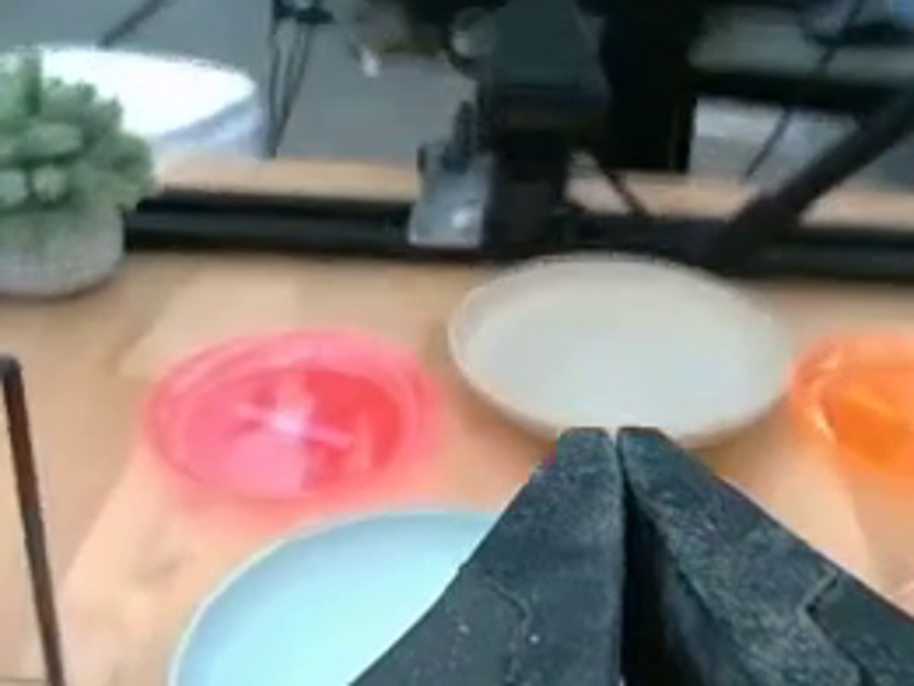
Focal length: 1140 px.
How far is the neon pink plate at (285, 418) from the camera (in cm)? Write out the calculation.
True size ~ 15.5 cm
Edge pixels: (145, 414), (435, 414)
Apparent size = 435 - 145 = 290 px
Depth = focal length * true size / apparent size = 1140 * 15.5 / 290 = 60.9 cm
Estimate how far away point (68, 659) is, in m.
0.46
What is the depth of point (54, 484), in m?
0.56
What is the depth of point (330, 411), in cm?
62.0
